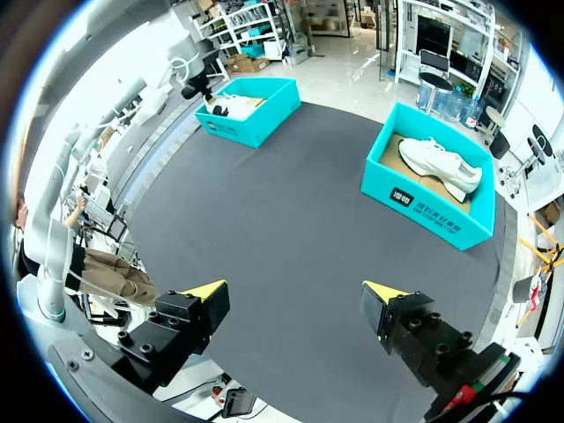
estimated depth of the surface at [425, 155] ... 41.8 cm.
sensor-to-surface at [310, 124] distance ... 63.9 cm.
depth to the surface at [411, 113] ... 43.4 cm.
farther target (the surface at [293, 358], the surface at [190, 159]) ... The surface at [190, 159].
